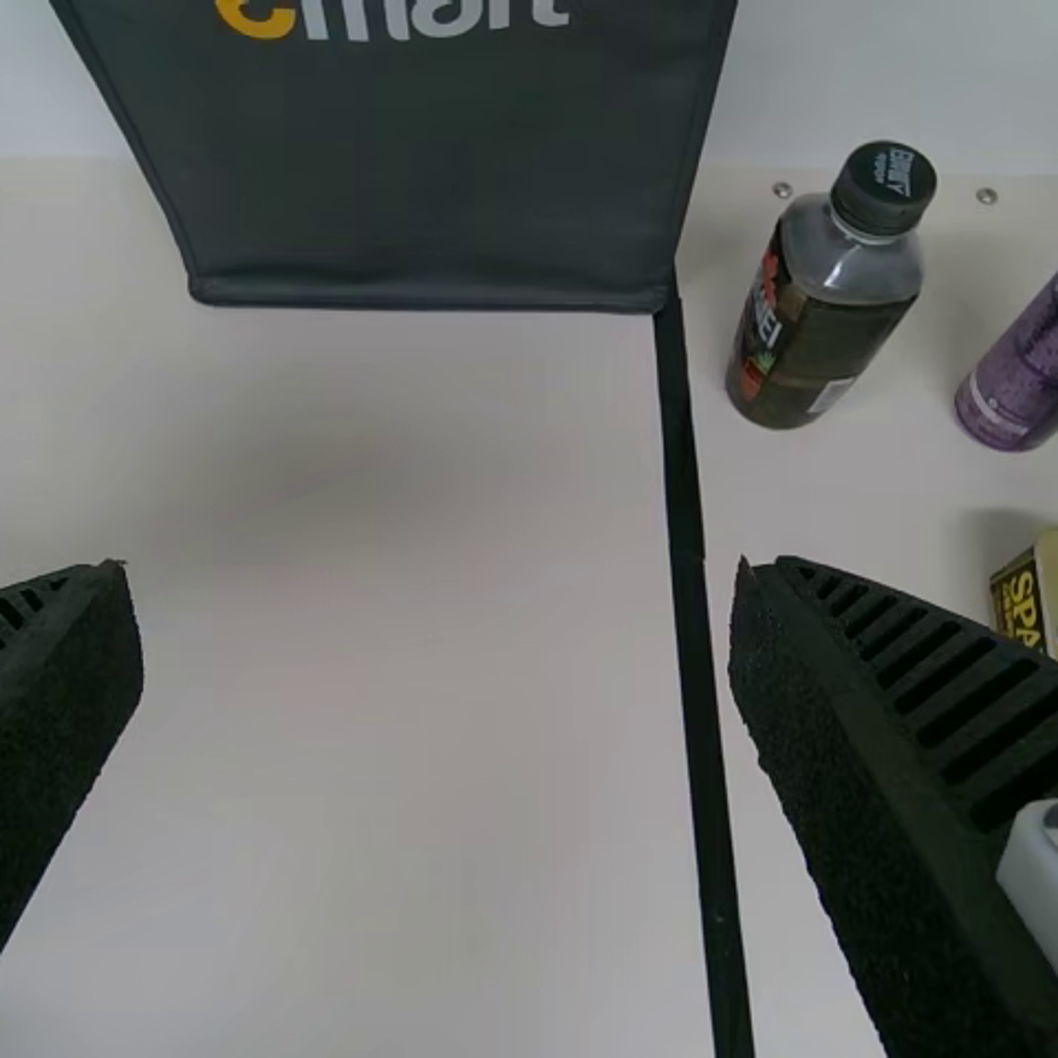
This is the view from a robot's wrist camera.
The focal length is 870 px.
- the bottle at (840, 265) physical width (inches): 2.8
